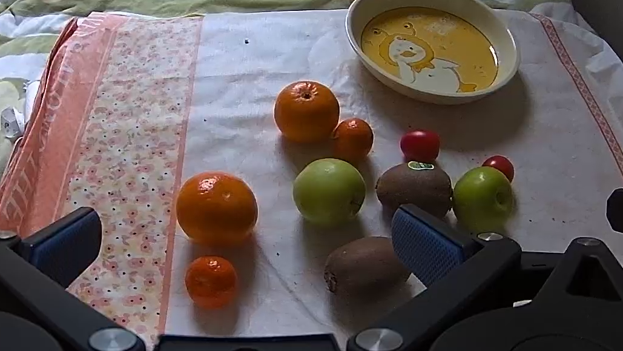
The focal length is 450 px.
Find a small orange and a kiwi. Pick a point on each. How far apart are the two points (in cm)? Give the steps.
Small orange: at (305, 110), depth ≈ 39.1 cm
Kiwi: at (416, 183), depth ≈ 33.0 cm
Difference across the image ≈ 9.9 cm
Depth difference = 39.1 - 33.0 = 6.1 cm
Distance = √(difference across the image² + depth difference²) = √(9.9² + 6.1²) = 11.6 cm
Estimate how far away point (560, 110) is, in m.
0.412
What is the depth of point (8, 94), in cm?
77.7
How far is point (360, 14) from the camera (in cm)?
50.7
